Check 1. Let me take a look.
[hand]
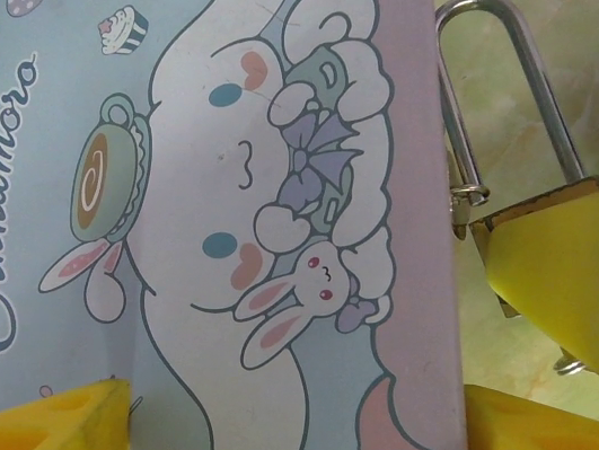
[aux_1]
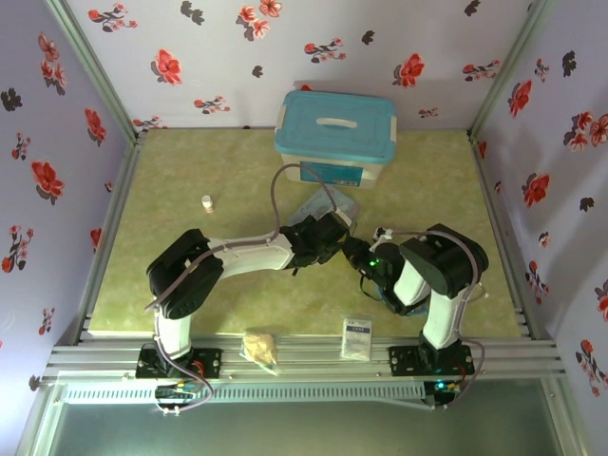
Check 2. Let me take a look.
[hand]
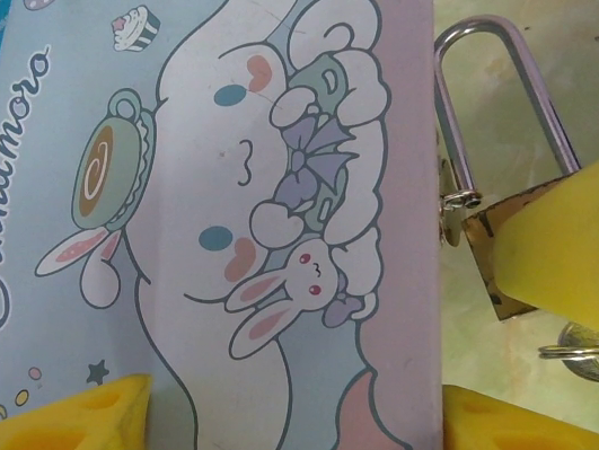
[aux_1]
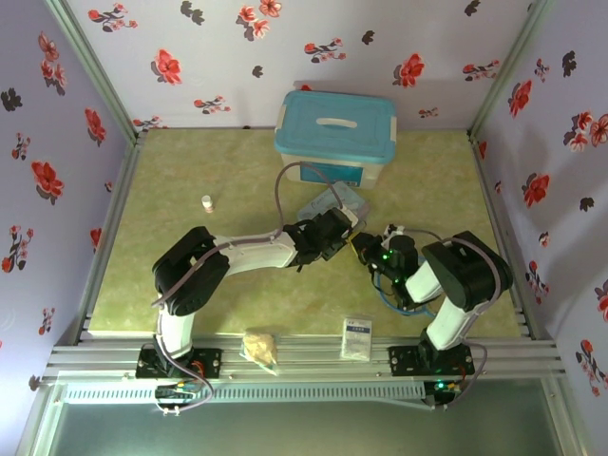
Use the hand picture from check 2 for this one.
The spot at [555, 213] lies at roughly 7.2 cm from the camera.
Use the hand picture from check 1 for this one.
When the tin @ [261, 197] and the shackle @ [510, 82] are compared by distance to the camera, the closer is the tin.
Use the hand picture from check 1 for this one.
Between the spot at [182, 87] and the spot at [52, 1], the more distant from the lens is the spot at [52, 1].
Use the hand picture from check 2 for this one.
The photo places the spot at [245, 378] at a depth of 8.1 cm.
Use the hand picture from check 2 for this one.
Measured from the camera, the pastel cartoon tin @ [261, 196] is 8.8 cm away.
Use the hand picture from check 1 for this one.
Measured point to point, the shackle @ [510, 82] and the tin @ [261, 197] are 11.0 cm apart.
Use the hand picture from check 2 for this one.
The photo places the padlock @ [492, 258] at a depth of 9.0 cm.
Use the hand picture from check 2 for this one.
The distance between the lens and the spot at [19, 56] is 12.6 cm.
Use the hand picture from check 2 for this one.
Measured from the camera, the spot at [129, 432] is 7.5 cm away.
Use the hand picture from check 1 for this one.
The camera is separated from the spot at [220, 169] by 9.5 cm.
